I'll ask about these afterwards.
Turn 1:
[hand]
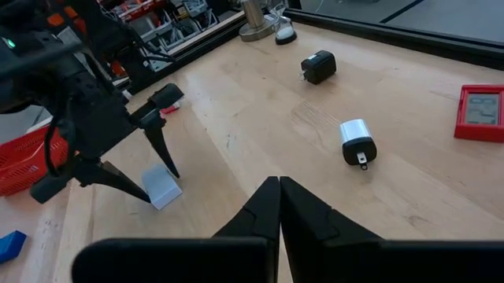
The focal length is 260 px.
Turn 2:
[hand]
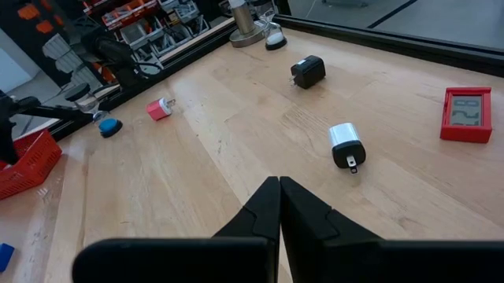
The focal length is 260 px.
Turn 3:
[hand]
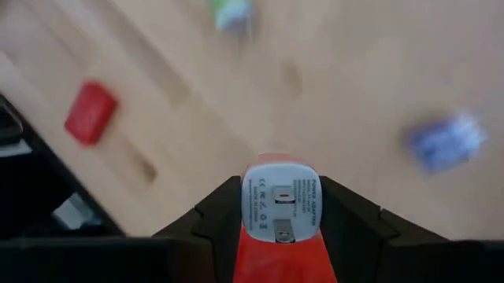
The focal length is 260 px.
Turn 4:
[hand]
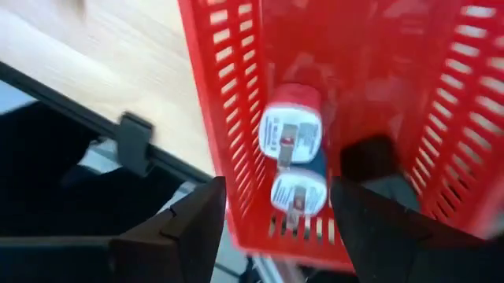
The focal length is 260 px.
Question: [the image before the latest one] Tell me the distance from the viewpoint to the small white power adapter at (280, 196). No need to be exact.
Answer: Estimated at 9 cm.

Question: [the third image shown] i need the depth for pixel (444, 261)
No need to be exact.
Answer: 4 cm.

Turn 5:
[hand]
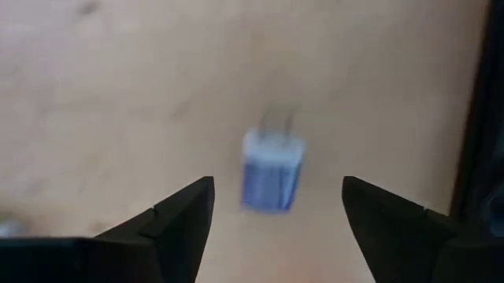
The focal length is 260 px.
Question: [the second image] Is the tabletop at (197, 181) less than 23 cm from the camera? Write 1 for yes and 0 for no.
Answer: 0

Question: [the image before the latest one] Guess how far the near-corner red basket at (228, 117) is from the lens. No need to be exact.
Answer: Looks like 12 cm.

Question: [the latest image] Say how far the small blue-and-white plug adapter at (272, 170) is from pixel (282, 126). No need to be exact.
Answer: Estimated: 3 cm.

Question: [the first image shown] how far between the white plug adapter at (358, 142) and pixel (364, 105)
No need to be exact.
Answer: About 9 cm, straight-line.

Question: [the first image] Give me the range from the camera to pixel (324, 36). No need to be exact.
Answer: Close to 47 cm.

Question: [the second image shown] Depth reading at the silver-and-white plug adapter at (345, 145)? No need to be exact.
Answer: 24 cm from the camera.

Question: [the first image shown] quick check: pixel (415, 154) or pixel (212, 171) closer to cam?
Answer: pixel (415, 154)

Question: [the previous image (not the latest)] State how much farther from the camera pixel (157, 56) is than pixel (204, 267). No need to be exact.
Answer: It's 8 cm deeper.

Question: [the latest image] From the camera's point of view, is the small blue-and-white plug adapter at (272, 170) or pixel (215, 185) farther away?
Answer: That's pixel (215, 185).

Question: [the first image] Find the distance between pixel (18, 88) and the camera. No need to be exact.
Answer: Pixel (18, 88) sits about 20 cm away.

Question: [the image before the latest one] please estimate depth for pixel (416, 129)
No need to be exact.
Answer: Its depth is about 14 cm.

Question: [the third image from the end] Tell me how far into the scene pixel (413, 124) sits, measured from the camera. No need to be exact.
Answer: The camera is 19 cm from pixel (413, 124).

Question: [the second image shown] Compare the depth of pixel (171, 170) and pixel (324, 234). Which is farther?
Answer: Pixel (171, 170).

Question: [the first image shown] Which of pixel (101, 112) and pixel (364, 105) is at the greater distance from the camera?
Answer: Pixel (364, 105) is further.

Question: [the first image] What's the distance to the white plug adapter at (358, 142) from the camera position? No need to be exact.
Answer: The white plug adapter at (358, 142) sits about 23 cm away.

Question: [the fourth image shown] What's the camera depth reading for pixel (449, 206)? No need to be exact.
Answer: Depth: 12 cm.

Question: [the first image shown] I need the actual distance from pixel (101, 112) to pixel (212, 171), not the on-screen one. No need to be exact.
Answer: I get 14 cm.

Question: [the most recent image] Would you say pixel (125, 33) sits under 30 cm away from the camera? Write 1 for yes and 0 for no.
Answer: 1

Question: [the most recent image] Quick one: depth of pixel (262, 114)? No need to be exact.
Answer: Roughly 14 cm from the viewpoint.

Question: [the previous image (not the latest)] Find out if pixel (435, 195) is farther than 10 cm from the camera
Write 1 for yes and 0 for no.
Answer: 1

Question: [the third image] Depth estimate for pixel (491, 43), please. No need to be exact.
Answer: Its depth is about 17 cm.

